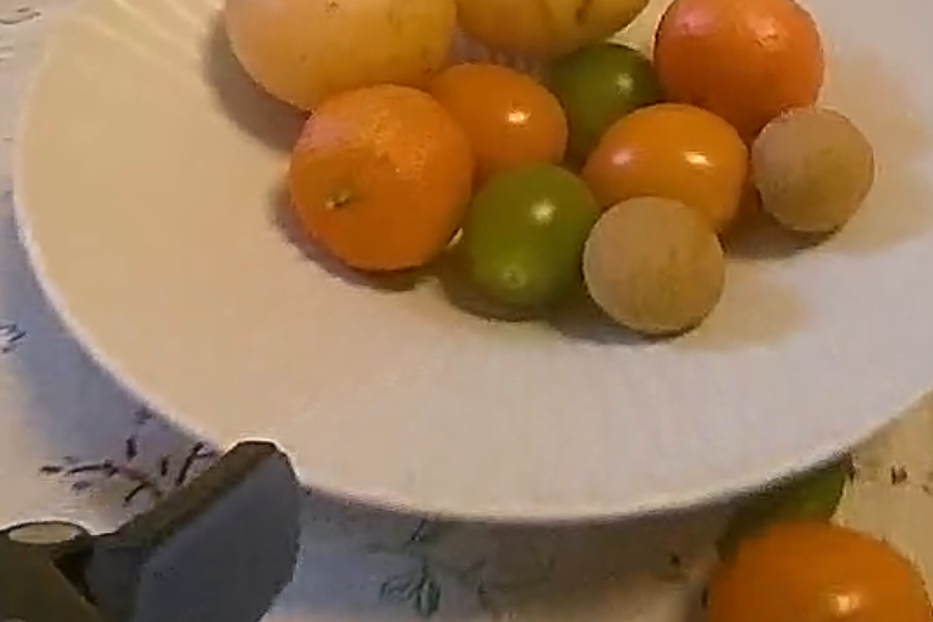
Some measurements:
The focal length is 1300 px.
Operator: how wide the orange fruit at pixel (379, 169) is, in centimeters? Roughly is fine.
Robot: 4
